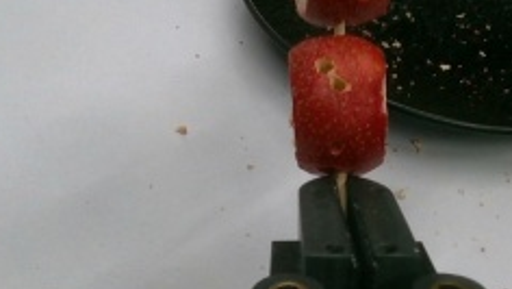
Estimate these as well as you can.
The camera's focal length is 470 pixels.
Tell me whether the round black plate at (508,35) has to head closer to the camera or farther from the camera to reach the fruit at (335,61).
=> Closer.
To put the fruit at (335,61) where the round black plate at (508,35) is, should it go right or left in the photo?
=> Right.
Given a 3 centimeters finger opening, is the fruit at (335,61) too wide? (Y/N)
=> N.
